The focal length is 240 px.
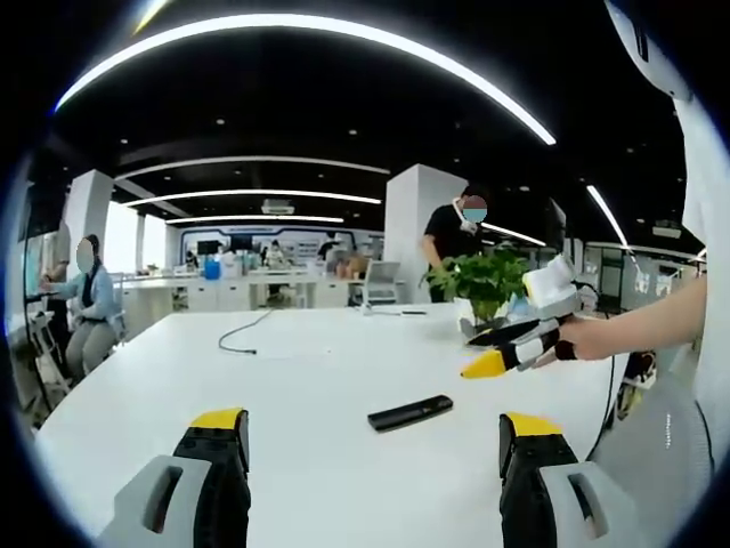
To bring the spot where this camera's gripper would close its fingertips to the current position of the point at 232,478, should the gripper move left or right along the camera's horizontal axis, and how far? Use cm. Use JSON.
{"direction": "left", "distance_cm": 4.8}

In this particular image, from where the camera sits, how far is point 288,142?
2.525 meters

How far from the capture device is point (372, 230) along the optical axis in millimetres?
4979

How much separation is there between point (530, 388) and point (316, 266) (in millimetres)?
3153

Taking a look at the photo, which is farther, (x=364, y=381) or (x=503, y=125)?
(x=503, y=125)

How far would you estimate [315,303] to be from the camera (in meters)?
2.680

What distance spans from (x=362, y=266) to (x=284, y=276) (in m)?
0.969

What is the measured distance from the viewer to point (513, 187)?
325.3 cm

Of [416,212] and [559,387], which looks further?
[416,212]

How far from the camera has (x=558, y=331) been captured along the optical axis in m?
0.223

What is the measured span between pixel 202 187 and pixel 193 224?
1.250 meters

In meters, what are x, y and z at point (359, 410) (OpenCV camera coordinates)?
(-0.029, 0.192, 0.372)

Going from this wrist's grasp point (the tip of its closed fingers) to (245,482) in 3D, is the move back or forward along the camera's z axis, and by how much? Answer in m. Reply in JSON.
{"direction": "back", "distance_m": 0.066}

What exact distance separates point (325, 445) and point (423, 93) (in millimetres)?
2596

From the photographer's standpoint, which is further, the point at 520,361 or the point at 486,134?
the point at 486,134

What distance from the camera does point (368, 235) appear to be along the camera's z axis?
15.908ft

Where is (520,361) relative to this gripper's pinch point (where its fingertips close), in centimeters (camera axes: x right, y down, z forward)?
(15.2, 1.8, 9.0)

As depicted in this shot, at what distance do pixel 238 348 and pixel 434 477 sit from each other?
58.3 centimetres

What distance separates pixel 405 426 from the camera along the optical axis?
0.332 meters

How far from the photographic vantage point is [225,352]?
54.6 centimetres

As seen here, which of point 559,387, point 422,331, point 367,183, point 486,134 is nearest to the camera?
point 559,387

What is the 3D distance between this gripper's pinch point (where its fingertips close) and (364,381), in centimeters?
37.5

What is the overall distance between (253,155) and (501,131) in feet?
10.755

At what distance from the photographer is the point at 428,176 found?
9.892 feet

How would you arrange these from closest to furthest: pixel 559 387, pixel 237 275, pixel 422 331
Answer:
1. pixel 559 387
2. pixel 422 331
3. pixel 237 275

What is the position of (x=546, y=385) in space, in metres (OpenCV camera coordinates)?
(0.380, 0.201, 0.416)

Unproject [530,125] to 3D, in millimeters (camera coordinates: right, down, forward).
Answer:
(1343, -1491, 1387)
